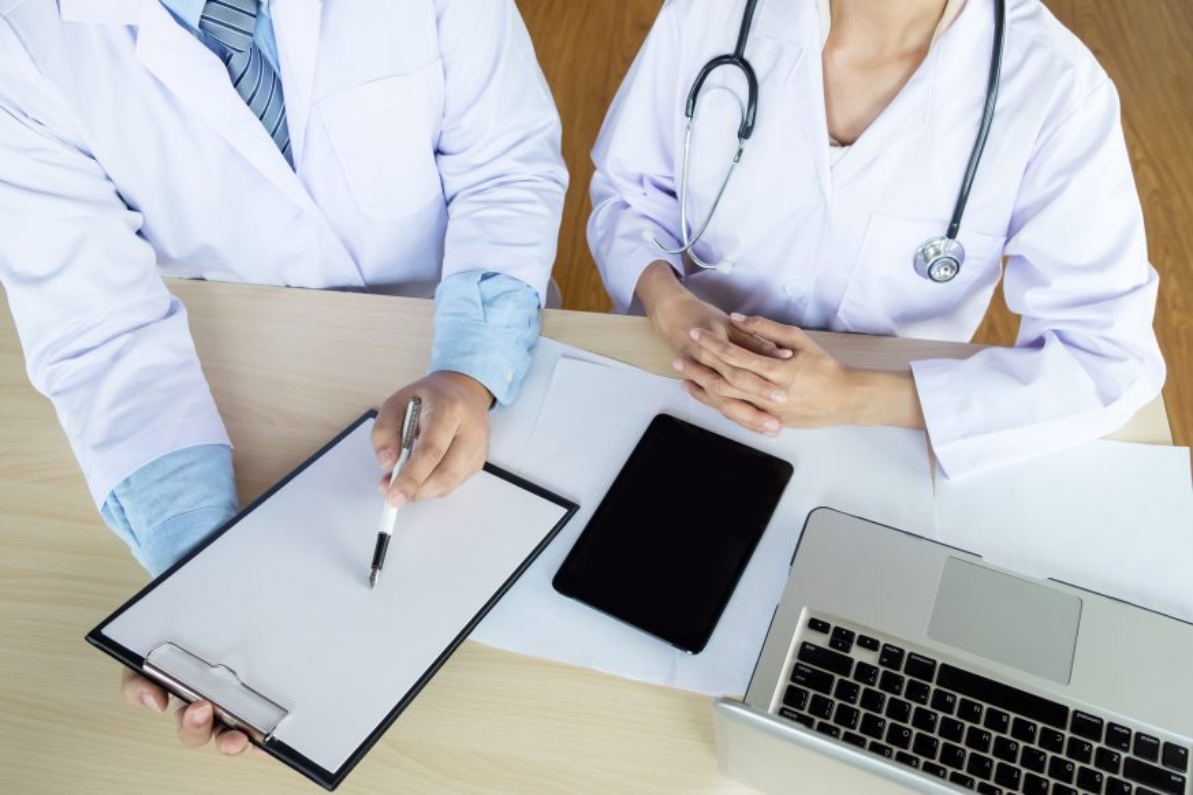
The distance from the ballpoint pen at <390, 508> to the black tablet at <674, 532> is 216 mm.
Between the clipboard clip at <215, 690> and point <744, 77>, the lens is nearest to the clipboard clip at <215, 690>.
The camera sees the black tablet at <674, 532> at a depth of 919 mm.
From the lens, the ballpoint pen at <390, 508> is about 890 mm away.
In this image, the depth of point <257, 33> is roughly 1019 mm.
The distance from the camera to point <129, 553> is 952 mm.
